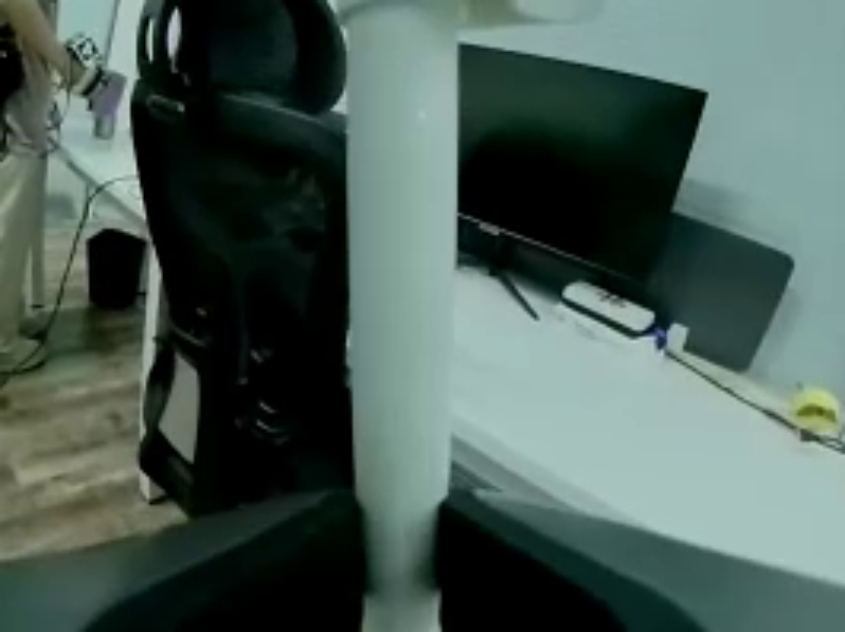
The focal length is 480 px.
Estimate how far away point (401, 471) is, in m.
0.097
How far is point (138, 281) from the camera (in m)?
2.050
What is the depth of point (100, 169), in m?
1.088
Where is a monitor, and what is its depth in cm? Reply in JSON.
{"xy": [576, 154], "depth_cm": 84.2}
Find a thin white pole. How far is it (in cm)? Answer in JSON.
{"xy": [408, 179], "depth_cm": 9.0}
